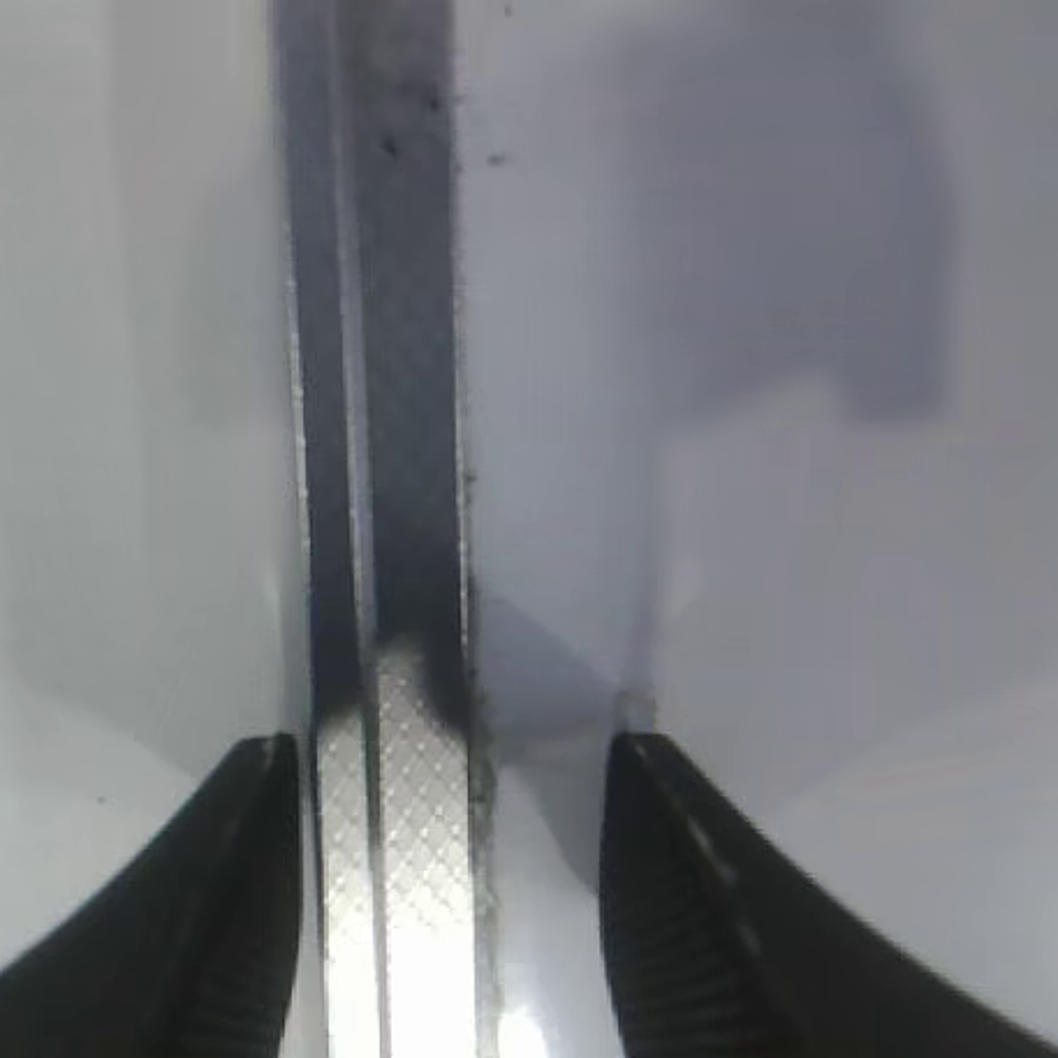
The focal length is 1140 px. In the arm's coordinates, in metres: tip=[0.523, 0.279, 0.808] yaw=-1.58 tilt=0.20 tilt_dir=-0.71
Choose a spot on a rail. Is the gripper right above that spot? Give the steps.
Rail: pixel (394, 927)
Going straight down, the gripper lands at: (452, 817)
Gap right in the picture ≈ -0.007 m
Gap up in the picture ≈ -0.011 m
Picture right, in the arm's axes = (cos(yaw), sin(yaw)) = (cos(-1.58), sin(-1.58)) = (-0.009, -1.000)
Picture up, in the arm's axes = (-sin(yaw), cos(yaw)) = (1.000, -0.009)
Move = gap right × picture right + gap up × picture up = -0.007 × (-0.009, -1.000) + (-0.011) × (1.000, -0.009) = (-0.011, 0.007) m
Goal = tip + move = (0.523, 0.279) + (-0.011, 0.007) = (0.512, 0.286) m
Distance to move = √((-0.011)² + 0.007²) = 0.013 m
Lined up (within 0.02 m)? 0.013 < 0.02, so yes
